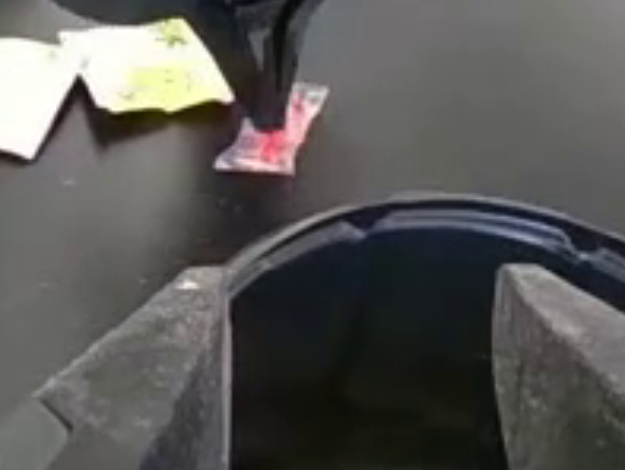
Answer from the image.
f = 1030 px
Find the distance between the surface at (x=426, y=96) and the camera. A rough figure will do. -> About 564 millimeters
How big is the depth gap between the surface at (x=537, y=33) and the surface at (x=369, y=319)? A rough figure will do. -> About 280 millimeters
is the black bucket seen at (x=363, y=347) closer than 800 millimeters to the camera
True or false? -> True
